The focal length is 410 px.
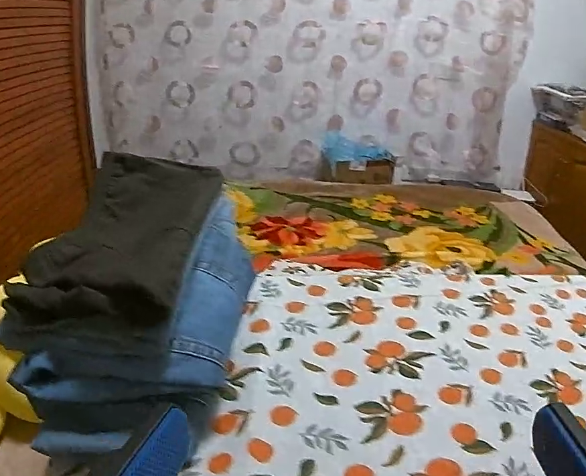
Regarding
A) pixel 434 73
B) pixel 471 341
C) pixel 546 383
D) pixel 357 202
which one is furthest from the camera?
pixel 434 73

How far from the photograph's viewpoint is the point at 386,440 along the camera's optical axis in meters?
0.275

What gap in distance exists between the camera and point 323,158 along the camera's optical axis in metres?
2.073

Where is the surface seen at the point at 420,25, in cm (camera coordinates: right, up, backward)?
(58.7, 108.7, -181.3)

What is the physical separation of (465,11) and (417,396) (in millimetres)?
2076

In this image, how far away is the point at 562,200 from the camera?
1.744 meters

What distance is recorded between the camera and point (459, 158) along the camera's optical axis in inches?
81.63

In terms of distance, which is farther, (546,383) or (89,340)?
(546,383)

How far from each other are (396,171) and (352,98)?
0.457m

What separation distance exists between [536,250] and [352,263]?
0.591m

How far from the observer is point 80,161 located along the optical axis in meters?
1.146

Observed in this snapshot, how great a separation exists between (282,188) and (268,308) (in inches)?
42.78

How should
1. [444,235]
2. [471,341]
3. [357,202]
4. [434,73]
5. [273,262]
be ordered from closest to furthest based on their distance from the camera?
[471,341]
[273,262]
[444,235]
[357,202]
[434,73]

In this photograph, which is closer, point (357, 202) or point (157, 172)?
point (157, 172)

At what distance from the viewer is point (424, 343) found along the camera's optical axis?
1.215 feet

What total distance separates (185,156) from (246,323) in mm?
1908

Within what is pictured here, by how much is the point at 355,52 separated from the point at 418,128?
0.513 metres

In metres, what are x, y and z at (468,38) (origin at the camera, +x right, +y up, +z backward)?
(0.838, 1.054, -1.806)

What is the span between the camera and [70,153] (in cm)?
108.4

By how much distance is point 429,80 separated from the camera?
1.932m

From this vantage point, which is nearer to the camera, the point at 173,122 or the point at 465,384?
the point at 465,384

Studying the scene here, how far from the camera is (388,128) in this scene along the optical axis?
205.5 cm

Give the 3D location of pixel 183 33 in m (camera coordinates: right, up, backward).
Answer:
(-0.579, 1.035, -1.867)
